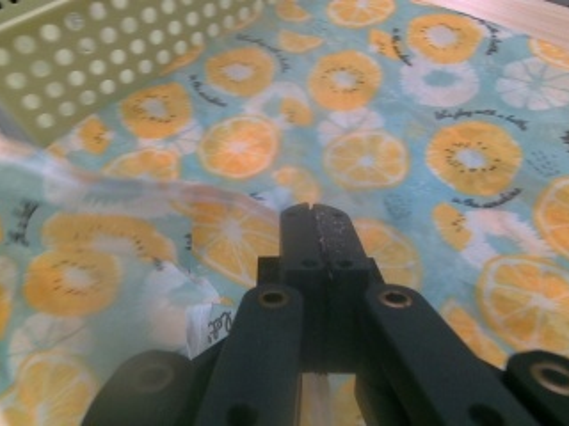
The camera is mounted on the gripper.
Going by depth from the camera, is the surface at [367, 137] the nearer one relative to the surface at [111, 256]?
(A) Yes
(B) No
=> B
Depth check: which is nearer the camera, the surface at [192, 139] or the surface at [52, 394]?
(A) the surface at [52, 394]
(B) the surface at [192, 139]
=> A
Give the 3D distance separating the surface at [192, 139] and the surface at [367, 137].
(A) 10.9 cm
(B) 17.3 cm
(C) 43.9 cm
(D) 27.6 cm
=> A
Give me the depth of the surface at [456, 148].
(A) 22.0 cm
(B) 10.6 cm
=> A
